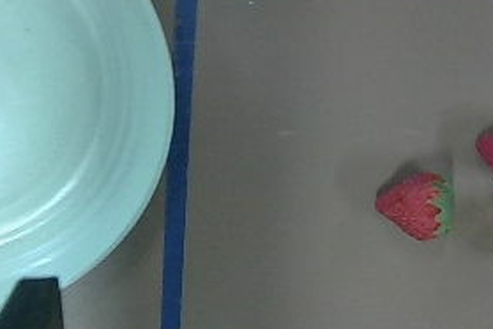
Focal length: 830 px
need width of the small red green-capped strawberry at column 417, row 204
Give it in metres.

0.031

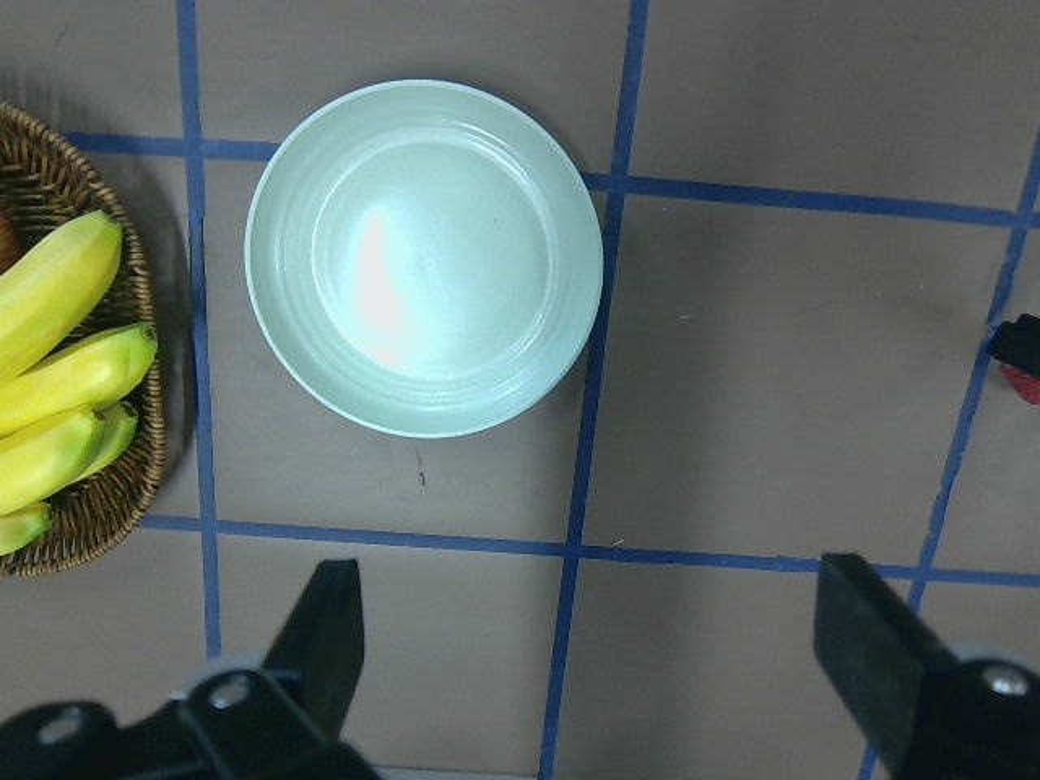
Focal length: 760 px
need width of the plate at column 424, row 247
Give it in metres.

0.196

